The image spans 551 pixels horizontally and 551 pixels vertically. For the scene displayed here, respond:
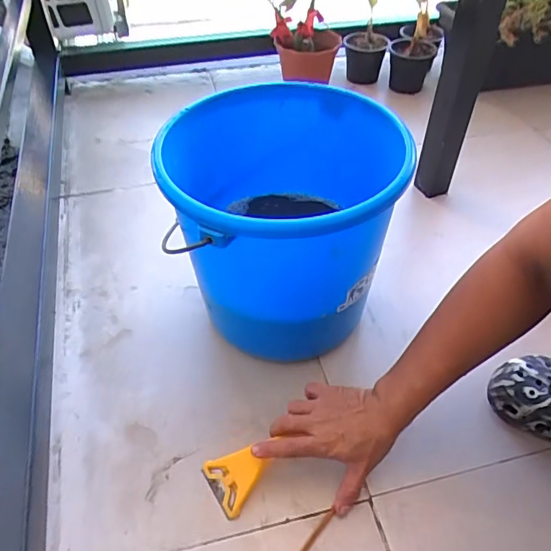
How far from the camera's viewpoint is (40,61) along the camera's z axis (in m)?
1.012

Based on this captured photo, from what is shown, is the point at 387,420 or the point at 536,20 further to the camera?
the point at 536,20

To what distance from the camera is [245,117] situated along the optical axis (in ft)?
2.053

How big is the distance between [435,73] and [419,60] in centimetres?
7.6

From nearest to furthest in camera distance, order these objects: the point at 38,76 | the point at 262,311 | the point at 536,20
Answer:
the point at 262,311
the point at 536,20
the point at 38,76

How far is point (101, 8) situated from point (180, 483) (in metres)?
1.306

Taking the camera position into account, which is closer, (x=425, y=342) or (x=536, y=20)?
(x=425, y=342)

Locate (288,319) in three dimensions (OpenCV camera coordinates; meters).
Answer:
(0.014, 0.049, 0.547)

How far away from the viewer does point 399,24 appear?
103.1 centimetres

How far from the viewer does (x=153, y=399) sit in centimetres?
59.3

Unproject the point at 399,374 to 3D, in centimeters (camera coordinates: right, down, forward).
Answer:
(12.1, 9.6, 48.4)

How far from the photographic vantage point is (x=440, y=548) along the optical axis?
48.3 centimetres

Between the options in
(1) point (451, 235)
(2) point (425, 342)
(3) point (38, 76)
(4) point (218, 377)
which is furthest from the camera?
(3) point (38, 76)

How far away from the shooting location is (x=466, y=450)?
0.552 meters

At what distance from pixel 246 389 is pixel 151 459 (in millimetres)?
135

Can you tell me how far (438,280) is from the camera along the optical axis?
744 mm

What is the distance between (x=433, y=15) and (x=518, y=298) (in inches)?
35.18

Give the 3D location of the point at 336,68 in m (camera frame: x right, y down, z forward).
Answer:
(0.133, -0.453, 1.087)

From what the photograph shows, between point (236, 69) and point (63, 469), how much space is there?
91.6 cm

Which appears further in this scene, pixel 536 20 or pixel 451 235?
pixel 536 20

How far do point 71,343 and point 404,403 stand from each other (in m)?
0.422

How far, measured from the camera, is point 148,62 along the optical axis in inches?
40.17

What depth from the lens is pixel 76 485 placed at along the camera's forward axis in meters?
0.517
